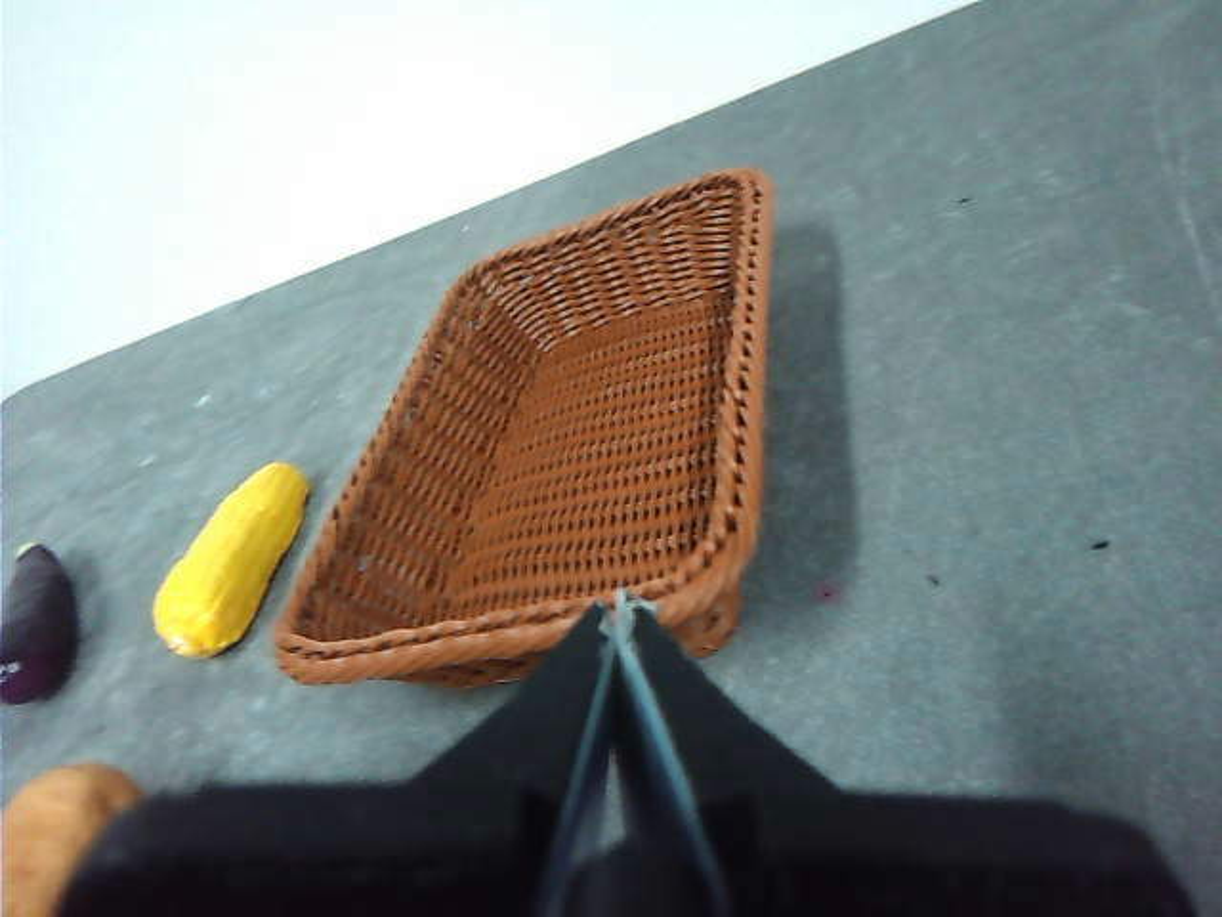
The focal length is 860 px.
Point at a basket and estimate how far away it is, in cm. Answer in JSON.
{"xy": [562, 457], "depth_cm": 42.3}
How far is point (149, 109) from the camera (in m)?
0.735
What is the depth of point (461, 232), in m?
0.740
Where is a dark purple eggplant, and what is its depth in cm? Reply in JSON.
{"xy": [41, 629], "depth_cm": 48.2}
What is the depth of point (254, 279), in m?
0.845
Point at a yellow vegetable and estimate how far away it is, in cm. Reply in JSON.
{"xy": [210, 597], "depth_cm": 42.9}
